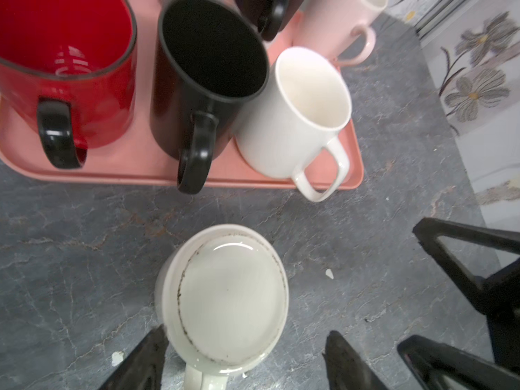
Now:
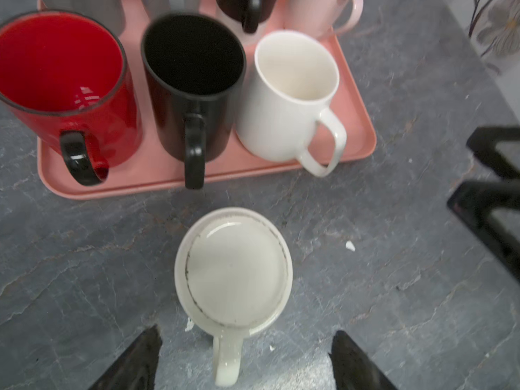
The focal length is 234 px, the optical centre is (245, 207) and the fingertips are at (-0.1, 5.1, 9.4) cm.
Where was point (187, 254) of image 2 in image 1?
[182, 274]
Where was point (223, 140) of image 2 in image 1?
[222, 144]
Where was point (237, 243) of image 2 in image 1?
[238, 267]
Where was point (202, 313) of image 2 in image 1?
[192, 345]
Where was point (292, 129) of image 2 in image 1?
[298, 150]
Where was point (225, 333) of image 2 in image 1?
[214, 370]
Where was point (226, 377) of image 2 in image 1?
out of view
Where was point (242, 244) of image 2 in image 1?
[243, 269]
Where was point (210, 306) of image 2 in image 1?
[201, 337]
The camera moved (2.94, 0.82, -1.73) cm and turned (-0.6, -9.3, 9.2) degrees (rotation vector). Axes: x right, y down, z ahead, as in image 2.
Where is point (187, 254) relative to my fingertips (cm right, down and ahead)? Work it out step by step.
In image 1: (182, 274)
Lens distortion: small
Corrected for the turn = (182, 274) rotated by (0.6, 9.3, -9.2) degrees = (232, 276)
Shift in x = 232 − 187 = 45 px
Pixels from centre = 232 − 245 = -13 px
Depth = (focal length × move right − pixels from centre × move ahead) / shift = (234 × 2.94 − (-13) × (-1.73)) / 45 = (687.96 − 22.49) / 45 = 665.47 / 45 = 14.8 cm
Right of the camera ≈ -3.7 cm
Down from the camera ≈ 2.8 cm
From the fingertips = (right, down, depth) − fingertips = (-3.7, 2.8, 14.8) − (-0.1, 5.1, 9.4) = (-3.6, -2.3, 5.4) cm
Would closing now pinch that exact spot? no
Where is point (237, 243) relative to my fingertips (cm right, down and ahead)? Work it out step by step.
In image 1: (238, 267)
Lens distortion: small
Corrected for the turn = (238, 267) rotated by (0.6, 9.3, -9.2) degrees = (286, 262)
Shift in x = 286 − 237 = 49 px
Pixels from centre = 286 − 245 = 41 px
Depth = (focal length × move right − pixels from centre × move ahead) / shift = (234 × 2.94 − 41 × (-1.73)) / 49 = (687.96 − (-70.93)) / 49 = 758.89 / 49 = 15.5 cm
Right of the camera = (x − centre x) × depth / focal length = (237 − 245) × 15.5 / 234 = -0.5 cm
Down from the camera = (y − centre y) × depth / focal length = (243 − 207) × 15.5 / 234 = 2.4 cm
From the fingertips = (right, down, depth) − fingertips = (-0.5, 2.4, 15.5) − (-0.1, 5.1, 9.4) = (-0.4, -2.7, 6.1) cm
Would closing now pinch that exact spot? no
